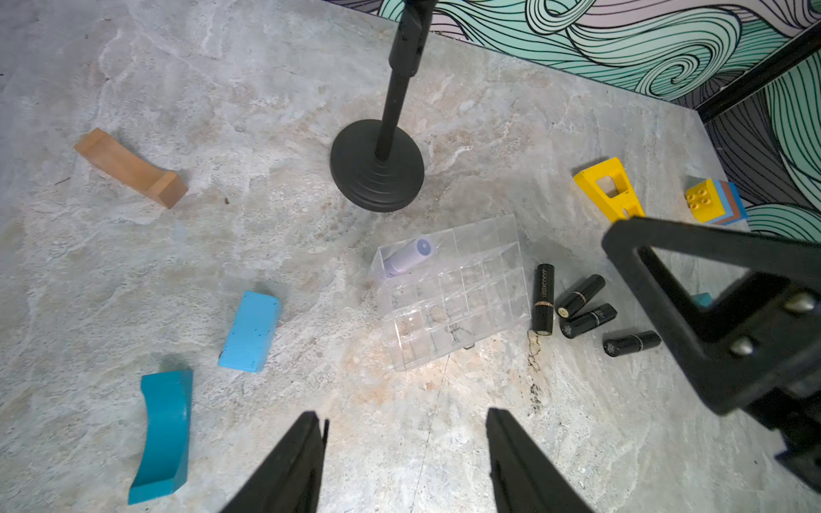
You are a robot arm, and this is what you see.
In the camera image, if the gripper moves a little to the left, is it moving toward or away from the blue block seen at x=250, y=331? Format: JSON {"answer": "toward"}
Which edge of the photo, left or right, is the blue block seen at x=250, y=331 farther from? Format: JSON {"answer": "right"}
